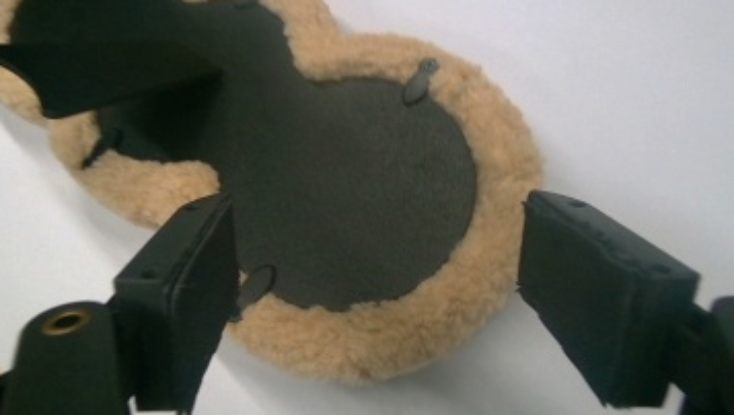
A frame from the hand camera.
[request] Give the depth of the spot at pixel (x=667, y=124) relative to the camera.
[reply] 180 mm
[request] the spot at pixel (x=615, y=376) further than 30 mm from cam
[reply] Yes
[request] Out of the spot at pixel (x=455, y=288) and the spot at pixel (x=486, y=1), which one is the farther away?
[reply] The spot at pixel (x=486, y=1)
